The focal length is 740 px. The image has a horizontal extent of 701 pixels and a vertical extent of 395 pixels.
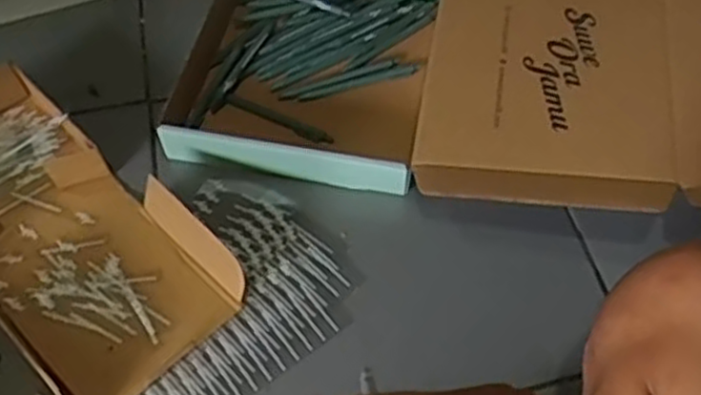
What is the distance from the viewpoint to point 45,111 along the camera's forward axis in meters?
0.820

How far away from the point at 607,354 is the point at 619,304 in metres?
0.032

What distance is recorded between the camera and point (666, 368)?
428 millimetres

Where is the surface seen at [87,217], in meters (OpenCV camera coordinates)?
(-0.252, 0.018, 0.745)

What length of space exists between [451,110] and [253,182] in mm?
214

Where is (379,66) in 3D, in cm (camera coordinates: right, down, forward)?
(3.2, -14.7, 82.4)

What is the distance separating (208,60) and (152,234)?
19.4 cm

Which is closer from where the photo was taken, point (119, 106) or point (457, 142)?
point (457, 142)

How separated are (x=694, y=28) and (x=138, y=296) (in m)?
0.599

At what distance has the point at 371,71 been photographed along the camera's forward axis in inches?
32.30

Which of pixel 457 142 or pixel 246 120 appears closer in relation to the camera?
pixel 457 142

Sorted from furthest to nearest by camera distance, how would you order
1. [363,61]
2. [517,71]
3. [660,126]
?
[363,61] → [517,71] → [660,126]

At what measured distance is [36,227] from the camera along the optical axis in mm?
741

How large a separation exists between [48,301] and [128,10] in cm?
36.9

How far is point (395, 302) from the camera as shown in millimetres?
742

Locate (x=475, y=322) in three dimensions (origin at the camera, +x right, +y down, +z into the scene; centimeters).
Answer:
(12.3, 12.3, 72.5)

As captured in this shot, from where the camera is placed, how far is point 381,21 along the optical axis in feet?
2.835

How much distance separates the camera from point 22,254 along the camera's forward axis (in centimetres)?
72.3

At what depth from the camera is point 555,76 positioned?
2.451 ft

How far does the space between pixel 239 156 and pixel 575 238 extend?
34.4 centimetres

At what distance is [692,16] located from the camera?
72.6 centimetres

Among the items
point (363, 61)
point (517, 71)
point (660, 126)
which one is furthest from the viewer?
point (363, 61)
